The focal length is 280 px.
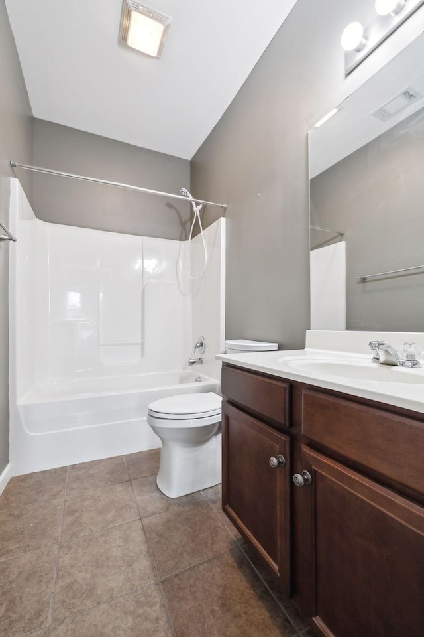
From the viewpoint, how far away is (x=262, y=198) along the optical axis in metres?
1.82

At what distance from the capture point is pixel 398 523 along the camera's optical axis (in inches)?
20.2

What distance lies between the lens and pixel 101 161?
269 centimetres

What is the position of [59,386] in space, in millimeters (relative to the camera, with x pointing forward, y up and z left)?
(2410, -592, 1325)

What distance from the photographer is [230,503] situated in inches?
43.6

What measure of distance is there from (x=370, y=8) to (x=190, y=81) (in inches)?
51.4

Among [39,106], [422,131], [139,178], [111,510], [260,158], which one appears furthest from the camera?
[139,178]

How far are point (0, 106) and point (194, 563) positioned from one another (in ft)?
8.11

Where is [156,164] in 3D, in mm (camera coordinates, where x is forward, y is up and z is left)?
(2914, 1623, 590)

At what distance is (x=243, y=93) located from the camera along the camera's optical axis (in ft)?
6.79

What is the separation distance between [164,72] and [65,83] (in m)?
0.77

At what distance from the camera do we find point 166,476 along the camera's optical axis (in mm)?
1559

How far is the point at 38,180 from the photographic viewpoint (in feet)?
8.10

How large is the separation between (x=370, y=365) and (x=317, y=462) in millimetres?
415

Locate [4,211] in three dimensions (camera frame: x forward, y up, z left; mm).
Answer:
(1680, 650, 1257)

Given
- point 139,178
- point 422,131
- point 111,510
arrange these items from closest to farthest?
point 422,131 < point 111,510 < point 139,178

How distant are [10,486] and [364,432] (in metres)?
1.96

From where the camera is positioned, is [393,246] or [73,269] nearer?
[393,246]

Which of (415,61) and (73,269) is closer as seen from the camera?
(415,61)

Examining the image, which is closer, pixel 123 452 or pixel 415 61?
pixel 415 61

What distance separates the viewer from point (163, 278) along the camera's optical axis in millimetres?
2902

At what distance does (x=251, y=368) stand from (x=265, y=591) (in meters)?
0.79

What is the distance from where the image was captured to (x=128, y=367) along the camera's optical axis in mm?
2709
